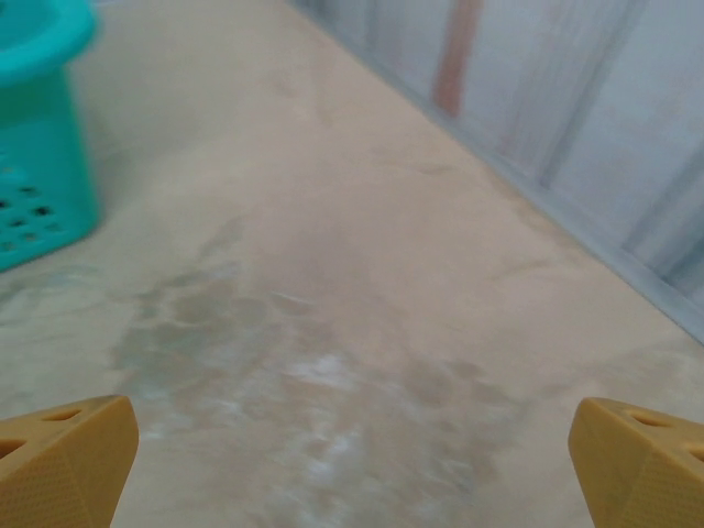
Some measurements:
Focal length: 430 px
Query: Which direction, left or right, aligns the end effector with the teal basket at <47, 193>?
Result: left
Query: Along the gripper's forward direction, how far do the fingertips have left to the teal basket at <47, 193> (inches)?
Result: 4.1
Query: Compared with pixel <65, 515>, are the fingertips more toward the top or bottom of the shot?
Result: top
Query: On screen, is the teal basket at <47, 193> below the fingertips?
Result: no
